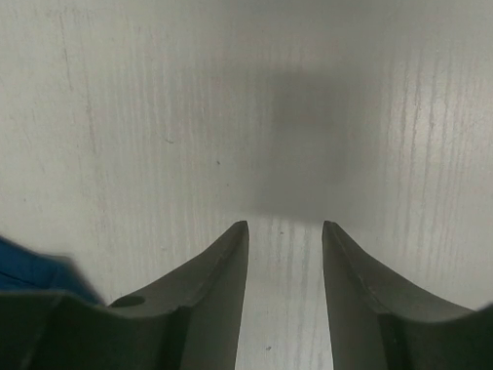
**What is the forward (approach-axis) distance from the jaw tips to the navy shirt at (12, 267)? Give it in centimeters. Digits only.**
1.7

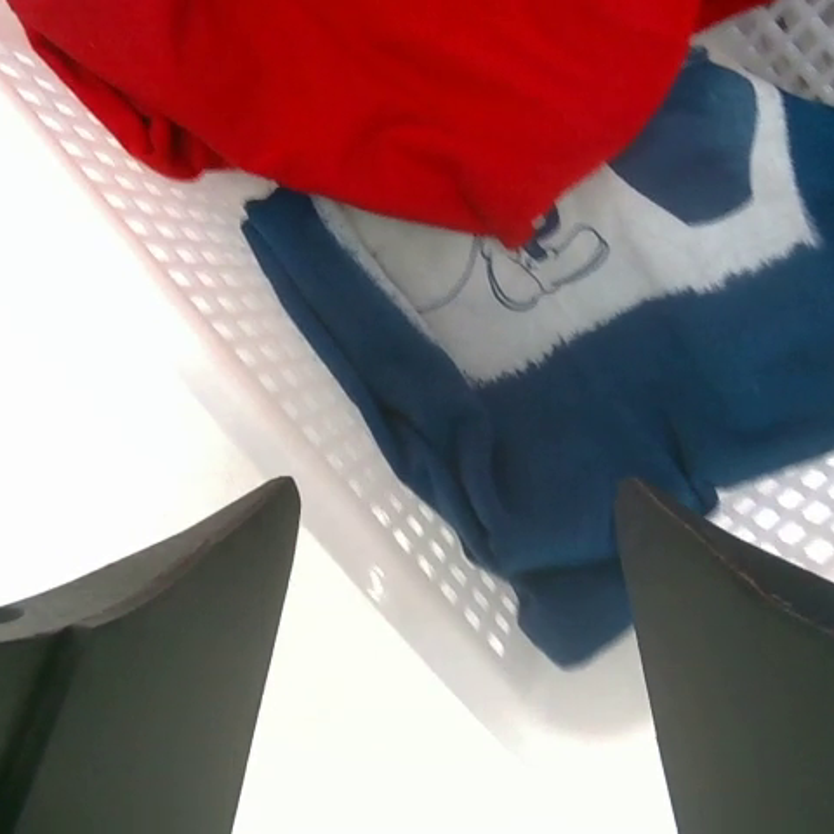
**What is the forward (approach-axis) distance from the jaw tips to the red t-shirt at (421, 87)? Give it in centimeters. Digits only.**
15.7

